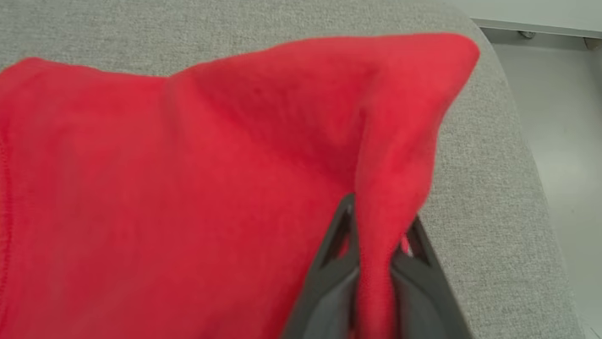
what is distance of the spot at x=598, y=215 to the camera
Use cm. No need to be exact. 61 cm.
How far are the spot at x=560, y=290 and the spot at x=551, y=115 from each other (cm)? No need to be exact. 58 cm.
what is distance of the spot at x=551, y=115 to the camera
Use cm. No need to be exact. 70 cm.
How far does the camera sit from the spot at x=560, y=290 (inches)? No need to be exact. 9 in.
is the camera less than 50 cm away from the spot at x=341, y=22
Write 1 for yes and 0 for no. 1
